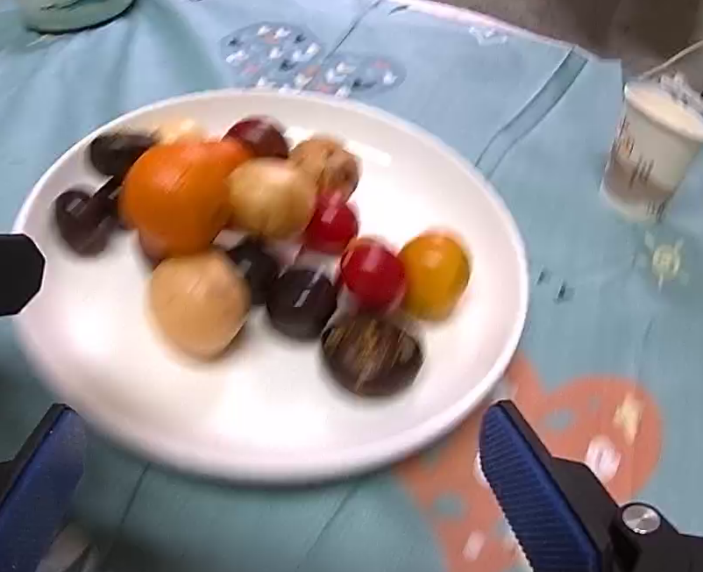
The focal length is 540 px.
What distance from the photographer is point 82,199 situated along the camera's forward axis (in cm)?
24.2

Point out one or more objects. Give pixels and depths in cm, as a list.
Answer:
- white plate [259,418]: 21.6 cm
- paper cup [653,151]: 31.6 cm

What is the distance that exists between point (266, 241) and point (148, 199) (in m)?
0.065

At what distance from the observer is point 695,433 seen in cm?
23.7

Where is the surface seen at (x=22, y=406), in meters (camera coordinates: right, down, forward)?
(-0.143, 0.055, 0.202)

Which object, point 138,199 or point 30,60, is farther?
point 30,60

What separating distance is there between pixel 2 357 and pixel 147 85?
259 mm

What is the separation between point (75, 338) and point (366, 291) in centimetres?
13.2

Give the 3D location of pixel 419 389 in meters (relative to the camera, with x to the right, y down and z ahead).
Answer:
(0.030, 0.045, 0.231)

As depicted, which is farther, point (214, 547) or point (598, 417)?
point (598, 417)

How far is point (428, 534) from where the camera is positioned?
0.197 metres

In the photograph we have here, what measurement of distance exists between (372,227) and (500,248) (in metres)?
0.074

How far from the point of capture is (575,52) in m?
0.518

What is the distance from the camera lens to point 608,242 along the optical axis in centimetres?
33.4

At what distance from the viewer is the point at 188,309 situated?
21.0cm

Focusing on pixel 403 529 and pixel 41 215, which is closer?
pixel 403 529

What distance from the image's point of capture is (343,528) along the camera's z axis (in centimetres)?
19.4

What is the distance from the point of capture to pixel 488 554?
0.193 meters
